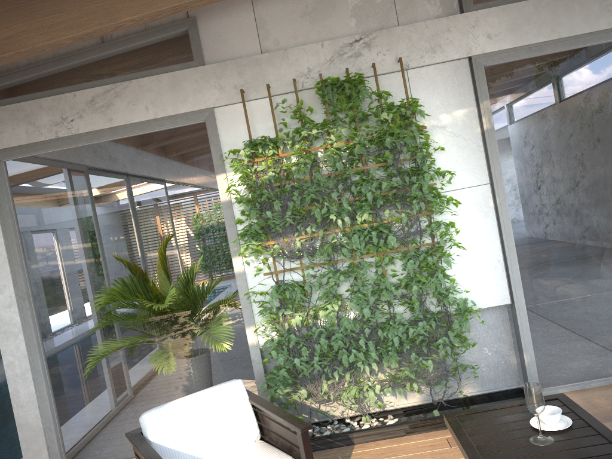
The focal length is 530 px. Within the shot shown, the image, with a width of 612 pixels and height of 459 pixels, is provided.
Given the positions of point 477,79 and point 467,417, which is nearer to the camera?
point 467,417

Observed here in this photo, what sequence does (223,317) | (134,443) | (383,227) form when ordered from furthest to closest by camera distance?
1. (223,317)
2. (383,227)
3. (134,443)

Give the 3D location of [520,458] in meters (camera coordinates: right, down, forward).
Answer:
(1.02, 1.08, 2.50)

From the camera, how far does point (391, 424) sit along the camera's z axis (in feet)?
12.6

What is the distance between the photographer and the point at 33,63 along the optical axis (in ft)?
13.6

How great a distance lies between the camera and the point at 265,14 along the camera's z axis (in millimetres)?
4054

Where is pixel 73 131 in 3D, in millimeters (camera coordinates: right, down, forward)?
(-1800, -762, 4110)

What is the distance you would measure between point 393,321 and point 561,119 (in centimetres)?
199

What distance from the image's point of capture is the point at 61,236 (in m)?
4.20

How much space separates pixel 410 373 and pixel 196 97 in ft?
8.69

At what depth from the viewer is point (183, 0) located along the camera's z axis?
354 cm

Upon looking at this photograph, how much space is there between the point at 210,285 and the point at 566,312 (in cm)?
277

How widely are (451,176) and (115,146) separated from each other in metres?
2.58

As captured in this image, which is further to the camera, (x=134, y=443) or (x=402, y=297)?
(x=402, y=297)

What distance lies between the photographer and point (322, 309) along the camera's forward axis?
12.9 feet

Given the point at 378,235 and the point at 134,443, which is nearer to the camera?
the point at 134,443

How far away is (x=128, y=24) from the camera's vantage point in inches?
143

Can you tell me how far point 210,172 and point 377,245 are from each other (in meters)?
1.41

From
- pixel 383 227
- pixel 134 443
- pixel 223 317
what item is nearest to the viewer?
pixel 134 443

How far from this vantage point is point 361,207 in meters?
3.92

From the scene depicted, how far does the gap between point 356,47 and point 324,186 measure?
1.08m

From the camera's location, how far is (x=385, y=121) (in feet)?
12.5

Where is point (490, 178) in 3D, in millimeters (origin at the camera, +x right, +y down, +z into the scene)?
(1422, -388, 4074)
